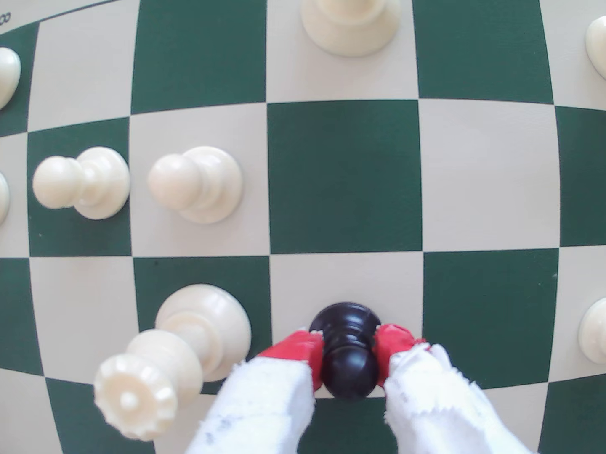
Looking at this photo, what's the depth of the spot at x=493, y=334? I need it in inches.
Looks like 4.8 in.
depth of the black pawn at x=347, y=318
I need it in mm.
Its depth is about 115 mm.
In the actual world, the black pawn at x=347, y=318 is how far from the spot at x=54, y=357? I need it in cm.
Best guess: 8.9 cm.
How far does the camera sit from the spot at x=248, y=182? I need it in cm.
That's 12.6 cm.
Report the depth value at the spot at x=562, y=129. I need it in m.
Roughly 0.118 m.
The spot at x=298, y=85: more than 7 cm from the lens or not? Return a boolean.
True
